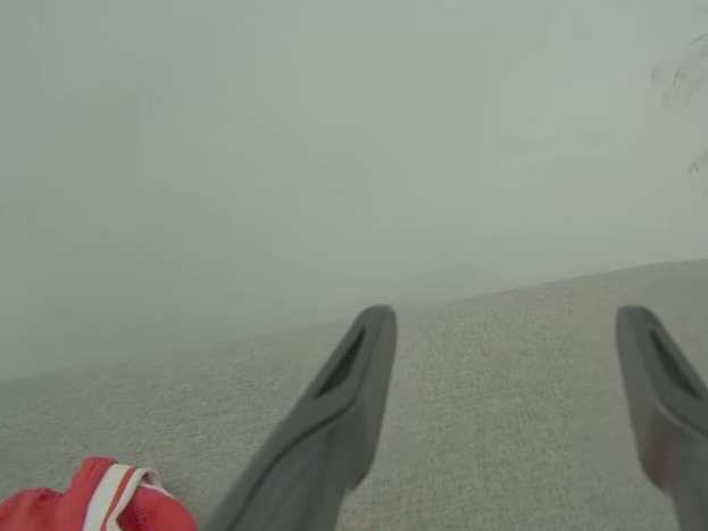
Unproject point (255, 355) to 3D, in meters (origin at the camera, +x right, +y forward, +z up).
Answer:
(-0.066, 0.412, -0.063)

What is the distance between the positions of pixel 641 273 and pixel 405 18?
1.004 feet

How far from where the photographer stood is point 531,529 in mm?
209

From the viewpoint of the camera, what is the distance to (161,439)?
0.333 m

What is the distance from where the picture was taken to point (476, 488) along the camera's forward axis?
0.773ft

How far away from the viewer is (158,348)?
25.86 inches

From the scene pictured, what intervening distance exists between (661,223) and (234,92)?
448 mm

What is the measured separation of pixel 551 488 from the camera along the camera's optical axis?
0.734 ft

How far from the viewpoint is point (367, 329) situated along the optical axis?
0.103 metres

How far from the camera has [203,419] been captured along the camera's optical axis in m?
0.341

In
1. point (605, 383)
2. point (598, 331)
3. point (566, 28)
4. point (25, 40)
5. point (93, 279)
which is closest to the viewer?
point (605, 383)

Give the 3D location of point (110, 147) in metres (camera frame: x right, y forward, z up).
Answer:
(-0.216, 0.577, 0.107)

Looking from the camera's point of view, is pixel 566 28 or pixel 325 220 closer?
pixel 566 28

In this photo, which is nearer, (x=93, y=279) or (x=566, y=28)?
(x=566, y=28)

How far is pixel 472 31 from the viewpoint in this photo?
0.502 metres

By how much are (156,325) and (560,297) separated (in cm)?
44.2

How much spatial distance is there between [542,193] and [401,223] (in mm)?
150

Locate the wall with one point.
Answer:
(341, 58)
